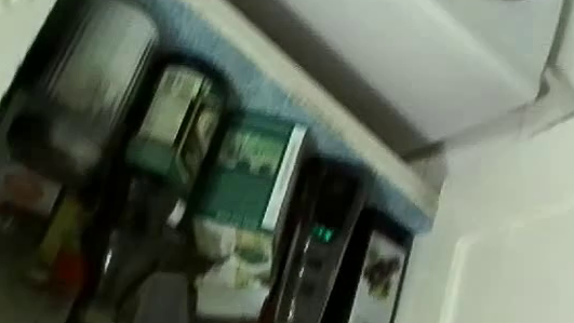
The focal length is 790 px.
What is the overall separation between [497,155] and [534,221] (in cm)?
9.6

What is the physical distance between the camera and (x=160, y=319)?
0.438 feet

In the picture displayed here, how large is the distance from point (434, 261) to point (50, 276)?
37.0cm

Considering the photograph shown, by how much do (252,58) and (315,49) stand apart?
138 millimetres

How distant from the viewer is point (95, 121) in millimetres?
583

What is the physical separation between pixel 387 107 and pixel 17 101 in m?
0.368

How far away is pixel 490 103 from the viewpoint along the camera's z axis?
744 mm

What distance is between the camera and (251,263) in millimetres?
651

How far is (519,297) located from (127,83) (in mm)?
349

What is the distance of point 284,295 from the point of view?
0.661m

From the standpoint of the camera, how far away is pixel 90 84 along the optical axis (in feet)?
1.927

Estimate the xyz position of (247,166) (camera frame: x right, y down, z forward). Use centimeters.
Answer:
(-3.4, 0.5, 66.3)

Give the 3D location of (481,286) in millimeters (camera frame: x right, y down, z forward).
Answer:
(162, 106, 669)

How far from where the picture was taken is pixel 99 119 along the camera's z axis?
23.03 inches

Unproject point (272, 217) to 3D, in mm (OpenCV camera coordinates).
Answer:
(-12, 46, 642)

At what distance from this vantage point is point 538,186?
2.229 feet

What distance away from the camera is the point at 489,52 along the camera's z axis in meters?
0.701

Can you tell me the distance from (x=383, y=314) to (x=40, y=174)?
32.2 cm
